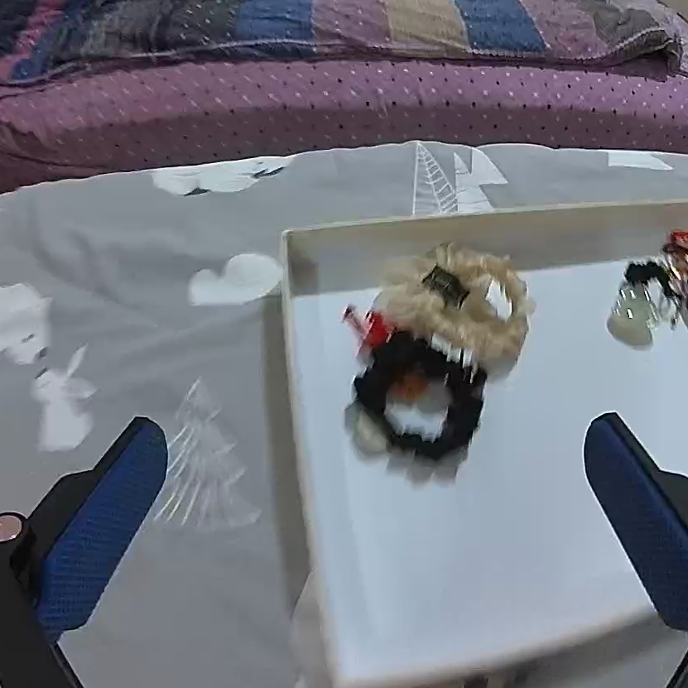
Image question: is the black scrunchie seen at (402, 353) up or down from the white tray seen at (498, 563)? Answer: up
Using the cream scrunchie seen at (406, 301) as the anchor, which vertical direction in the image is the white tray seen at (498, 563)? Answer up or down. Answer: down
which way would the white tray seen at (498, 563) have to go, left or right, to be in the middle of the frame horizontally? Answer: left
